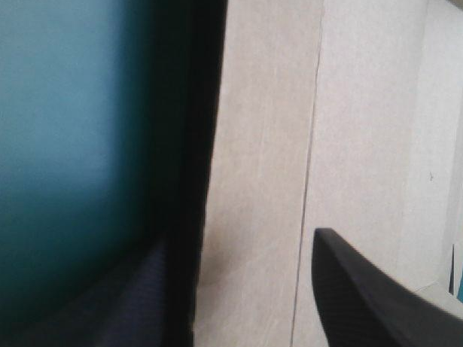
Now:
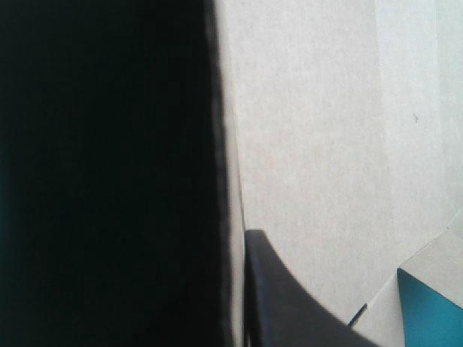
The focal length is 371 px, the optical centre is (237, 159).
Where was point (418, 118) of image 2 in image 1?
[432, 177]
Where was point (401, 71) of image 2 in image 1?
[426, 135]
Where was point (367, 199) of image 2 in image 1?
[383, 233]
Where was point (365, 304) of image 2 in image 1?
hidden
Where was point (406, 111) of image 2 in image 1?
[422, 169]
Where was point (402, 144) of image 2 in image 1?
[415, 196]
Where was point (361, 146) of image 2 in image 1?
[388, 186]
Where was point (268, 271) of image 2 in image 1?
on the gripper
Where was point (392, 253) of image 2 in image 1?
hidden
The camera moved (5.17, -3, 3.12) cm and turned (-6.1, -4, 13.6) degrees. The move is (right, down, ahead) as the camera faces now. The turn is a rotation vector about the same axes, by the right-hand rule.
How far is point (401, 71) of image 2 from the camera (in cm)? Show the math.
In image 1: (426, 135)
Lens distortion: small
Corrected for the turn = (426, 135) rotated by (6.1, 4, -13.6) degrees = (447, 44)
Parallax in x = 447 - 401 = 46 px
Pixels from centre = 447 - 237 = 210 px
Depth = (focal length · move right - pixels from centre · move ahead) / parallax = (371 · 5.17 - 210 · 3.12) / 46 = (1918.07 - 655.2) / 46 = 1262.87 / 46 = 27.5 cm
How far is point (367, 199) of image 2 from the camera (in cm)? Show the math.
In image 1: (383, 233)
Lens distortion: small
Corrected for the turn = (383, 233) rotated by (6.1, 4, -13.6) degrees = (421, 155)
Parallax in x = 421 - 367 = 54 px
Pixels from centre = 421 - 237 = 184 px
Depth = (focal length · move right - pixels from centre · move ahead) / parallax = (371 · 5.17 - 184 · 3.12) / 54 = (1918.07 - 574.08) / 54 = 1343.99 / 54 = 24.9 cm
